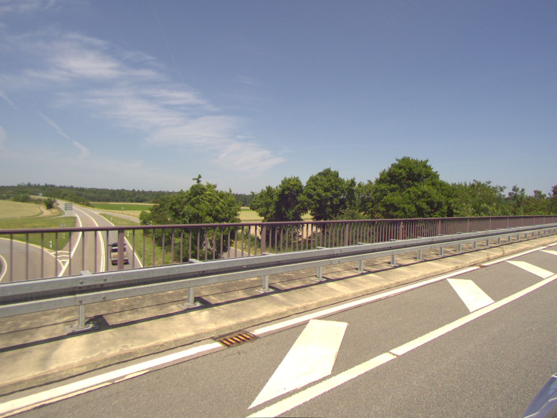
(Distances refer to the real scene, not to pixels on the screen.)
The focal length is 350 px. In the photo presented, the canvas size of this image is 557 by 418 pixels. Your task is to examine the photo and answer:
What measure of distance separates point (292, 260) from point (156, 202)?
24066mm

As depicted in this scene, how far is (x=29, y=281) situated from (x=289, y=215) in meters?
33.9

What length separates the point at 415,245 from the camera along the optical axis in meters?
8.33

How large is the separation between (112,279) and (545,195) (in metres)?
49.2

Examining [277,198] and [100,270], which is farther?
[277,198]

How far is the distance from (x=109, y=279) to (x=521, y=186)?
44.7m

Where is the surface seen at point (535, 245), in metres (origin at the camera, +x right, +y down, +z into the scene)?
(10.27, 1.38, 13.60)

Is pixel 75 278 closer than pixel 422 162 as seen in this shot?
Yes

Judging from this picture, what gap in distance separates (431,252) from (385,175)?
33.4 m

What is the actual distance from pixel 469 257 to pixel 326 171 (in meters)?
43.2

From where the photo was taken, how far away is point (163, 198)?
53.6 m

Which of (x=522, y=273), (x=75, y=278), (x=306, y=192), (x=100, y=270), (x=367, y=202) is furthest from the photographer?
(x=306, y=192)

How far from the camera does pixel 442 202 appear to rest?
38.4 metres

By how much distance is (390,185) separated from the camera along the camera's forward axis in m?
41.4

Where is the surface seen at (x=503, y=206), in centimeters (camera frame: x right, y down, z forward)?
(2636, -35, 4003)

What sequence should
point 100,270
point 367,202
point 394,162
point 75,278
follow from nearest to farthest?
1. point 75,278
2. point 100,270
3. point 394,162
4. point 367,202

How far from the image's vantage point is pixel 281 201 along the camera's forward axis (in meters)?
56.8

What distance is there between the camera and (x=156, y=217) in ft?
171

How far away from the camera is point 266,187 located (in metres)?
59.0

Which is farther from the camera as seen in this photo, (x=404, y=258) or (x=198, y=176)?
(x=198, y=176)

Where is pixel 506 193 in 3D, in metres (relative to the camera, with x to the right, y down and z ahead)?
(26.63, -1.80, 39.85)

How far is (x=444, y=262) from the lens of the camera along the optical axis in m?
8.87

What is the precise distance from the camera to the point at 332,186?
4977cm
